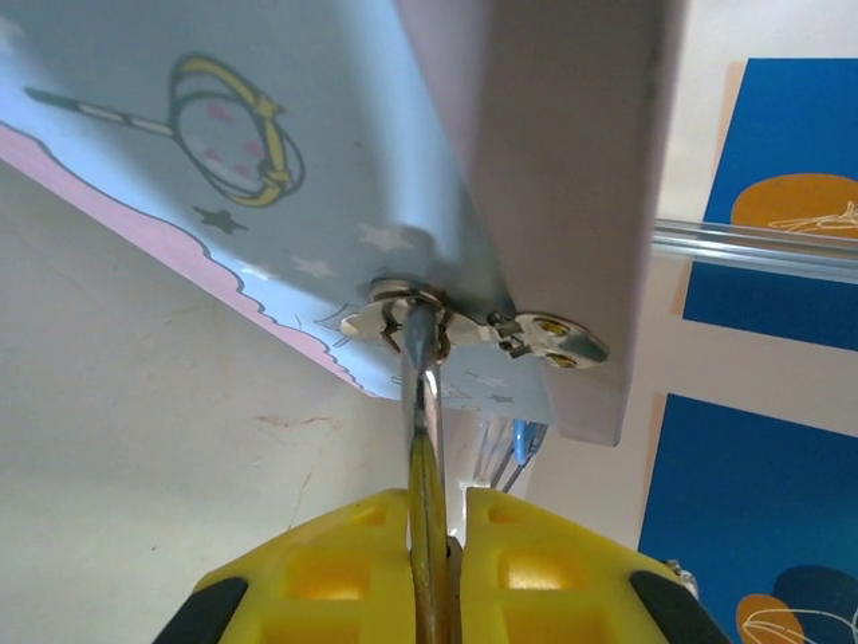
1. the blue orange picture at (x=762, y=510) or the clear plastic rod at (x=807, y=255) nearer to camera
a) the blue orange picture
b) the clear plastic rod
a
